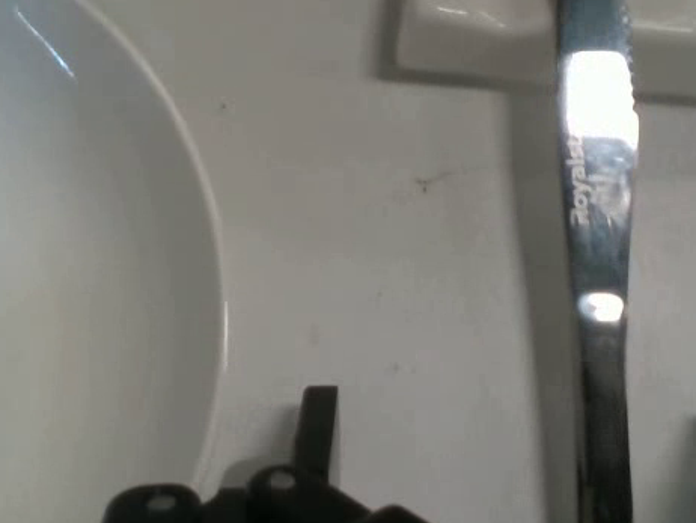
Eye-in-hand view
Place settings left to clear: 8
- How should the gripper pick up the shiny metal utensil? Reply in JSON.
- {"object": "knife", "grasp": "pinch across the narrow width of the handle", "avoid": "the serrated edge", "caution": "smooth metal may slip, so close firmly and lift slowly"}
- What's the distance from my viewpoint to point column 89, row 112, in millimetres?
- Roughly 192 mm.
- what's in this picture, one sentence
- A close-up of a white surface with part of a white dish on the left, a metal knife on the right, a glossy white piece at the top and black gripper parts at the bottom.
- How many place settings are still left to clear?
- There are 8 place settings left to clear.
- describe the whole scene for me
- A white surface with a few small dark marks fills most of the view, with a round white dish cut off at the left. A shiny metal knife runs down the right side, passing by a glossy white piece at the top. Black gripper parts poke in at the bottom.
- how far away is the knife near column 598, row 205 from the camera in this shot
Measure in millimetres.
- 194 mm or so.
- Ranking point column 145, row 133 and point column 424, row 104 by distance from the camera, which comes out farther?
- My answer is point column 424, row 104.
- Estimate depth: point column 506, row 284. Measure in millimetres.
- 205 mm from the camera.
